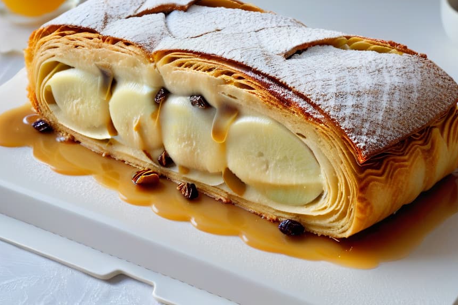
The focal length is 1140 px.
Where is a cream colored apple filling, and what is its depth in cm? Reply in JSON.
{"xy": [189, 133], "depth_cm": 61.8}
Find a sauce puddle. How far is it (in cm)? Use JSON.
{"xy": [248, 223], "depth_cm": 60.3}
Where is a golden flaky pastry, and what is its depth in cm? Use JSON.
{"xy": [249, 105], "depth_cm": 59.2}
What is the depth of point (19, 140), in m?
0.665
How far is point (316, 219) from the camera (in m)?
0.591
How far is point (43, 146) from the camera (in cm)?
66.2
